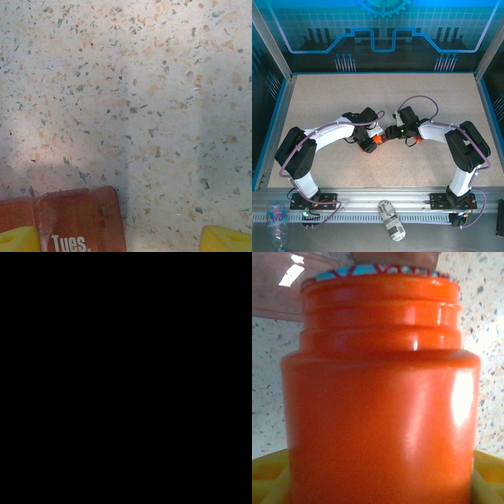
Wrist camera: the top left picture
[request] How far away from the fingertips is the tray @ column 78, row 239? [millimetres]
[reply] about 15 mm
